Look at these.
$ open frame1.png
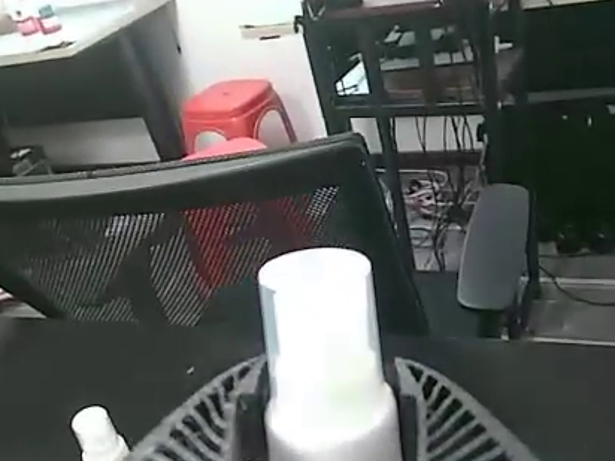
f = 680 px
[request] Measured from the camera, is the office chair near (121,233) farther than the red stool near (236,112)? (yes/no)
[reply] No
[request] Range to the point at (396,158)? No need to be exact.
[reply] 1.6 metres, roughly.
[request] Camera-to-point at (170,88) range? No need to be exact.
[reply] It's roughly 2.4 metres from the lens.
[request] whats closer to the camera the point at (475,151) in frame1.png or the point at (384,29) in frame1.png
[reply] The closer one is the point at (384,29) in frame1.png.
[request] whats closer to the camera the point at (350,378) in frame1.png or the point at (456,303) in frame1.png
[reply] The point at (350,378) in frame1.png is the nearer one.
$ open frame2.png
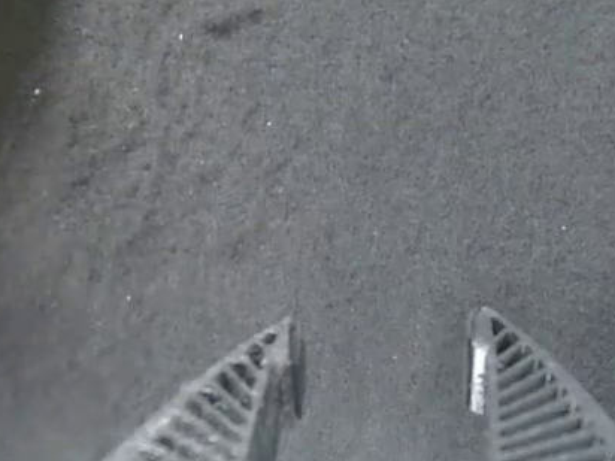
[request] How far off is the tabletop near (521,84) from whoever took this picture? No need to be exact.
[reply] Around 0.2 metres.
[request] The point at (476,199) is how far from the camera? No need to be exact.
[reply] Looks like 0.2 metres.
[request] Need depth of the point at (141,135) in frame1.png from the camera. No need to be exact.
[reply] Around 2.4 metres.
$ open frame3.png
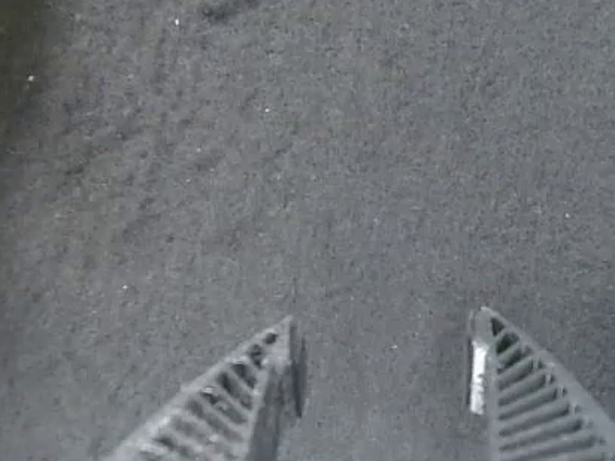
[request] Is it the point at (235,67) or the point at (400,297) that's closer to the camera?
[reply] The point at (400,297) is closest.
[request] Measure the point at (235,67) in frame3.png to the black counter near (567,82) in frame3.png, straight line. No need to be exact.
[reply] Somewhere around 0.1 metres.
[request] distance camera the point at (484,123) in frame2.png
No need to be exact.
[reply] Estimated at 0.2 metres.
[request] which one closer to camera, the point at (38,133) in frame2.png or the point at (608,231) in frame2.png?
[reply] Closer: the point at (608,231) in frame2.png
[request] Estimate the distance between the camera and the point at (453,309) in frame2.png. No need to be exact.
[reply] Maybe 0.2 metres.
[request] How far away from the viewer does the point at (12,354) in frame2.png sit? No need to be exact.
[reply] Maybe 0.2 metres.
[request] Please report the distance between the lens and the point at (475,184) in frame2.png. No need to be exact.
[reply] The depth is 0.2 metres.
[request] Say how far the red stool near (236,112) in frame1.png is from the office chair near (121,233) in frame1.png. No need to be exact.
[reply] Around 1.6 metres, point to point.
